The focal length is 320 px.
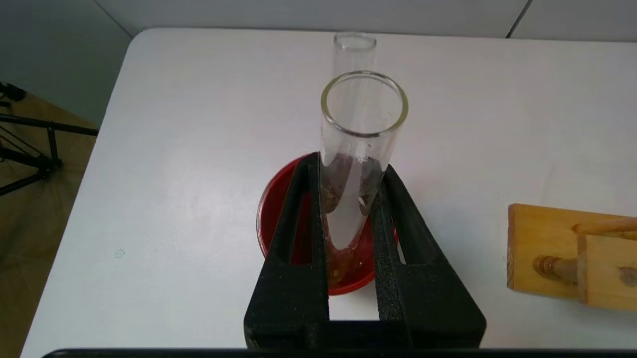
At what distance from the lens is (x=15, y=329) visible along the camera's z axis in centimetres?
112.9

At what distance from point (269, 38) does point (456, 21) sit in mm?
183

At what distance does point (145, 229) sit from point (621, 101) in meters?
0.432

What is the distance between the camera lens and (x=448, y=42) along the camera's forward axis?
12.04 inches

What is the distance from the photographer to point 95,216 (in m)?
0.311

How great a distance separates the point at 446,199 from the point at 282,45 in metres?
0.222

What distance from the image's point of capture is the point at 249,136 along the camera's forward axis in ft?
1.014

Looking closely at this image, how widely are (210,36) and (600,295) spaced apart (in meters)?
0.386

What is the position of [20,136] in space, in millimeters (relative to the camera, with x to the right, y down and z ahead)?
(-1241, -166, 1337)

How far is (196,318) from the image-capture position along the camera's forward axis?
0.270m

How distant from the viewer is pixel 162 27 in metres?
0.365

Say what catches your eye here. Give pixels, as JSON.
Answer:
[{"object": "nearly empty clear test tube", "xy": [364, 114]}]

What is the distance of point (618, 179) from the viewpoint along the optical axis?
25.1cm

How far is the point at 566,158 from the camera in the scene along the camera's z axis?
0.856 feet

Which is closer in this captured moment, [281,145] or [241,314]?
[241,314]

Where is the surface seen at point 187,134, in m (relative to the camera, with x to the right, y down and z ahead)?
(-0.127, -0.042, 0.320)

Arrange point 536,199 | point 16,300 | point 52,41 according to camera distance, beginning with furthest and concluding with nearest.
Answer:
1. point 16,300
2. point 52,41
3. point 536,199

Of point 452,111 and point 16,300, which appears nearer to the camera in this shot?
point 452,111
